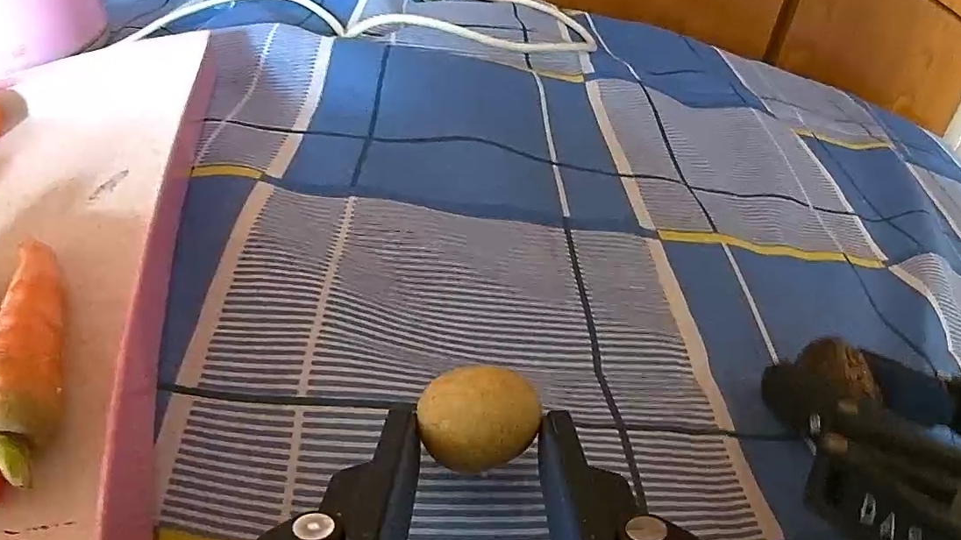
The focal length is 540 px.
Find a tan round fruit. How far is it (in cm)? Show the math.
Location: (479, 415)
Edge pixels: (465, 366), (493, 468)
Apparent span = √((493 − 465)² + (468 − 366)²) = 106 px
Physical span ≈ 2.3 cm
Depth = focal length × physical span / apparent span = 540 × 2.3 / 106 = 11.7 cm
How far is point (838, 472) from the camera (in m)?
0.101
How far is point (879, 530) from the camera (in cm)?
8.6
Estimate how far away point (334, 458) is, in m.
0.136
